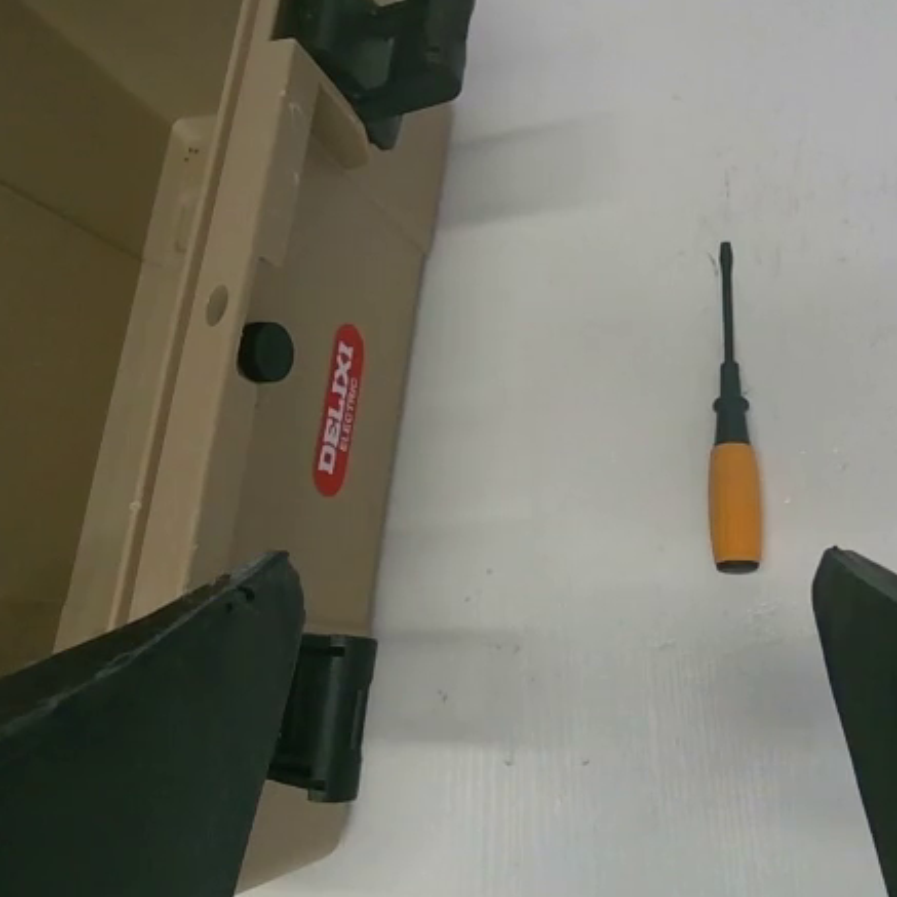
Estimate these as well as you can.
Question: Tell me the along-axis distance from the gripper's tips to the large tan hard-plastic bin at 386,247. Round it.
Answer: 27 centimetres

Question: what sideways move puts the gripper in line with the large tan hard-plastic bin at 386,247? Round it.
Answer: left 9 centimetres

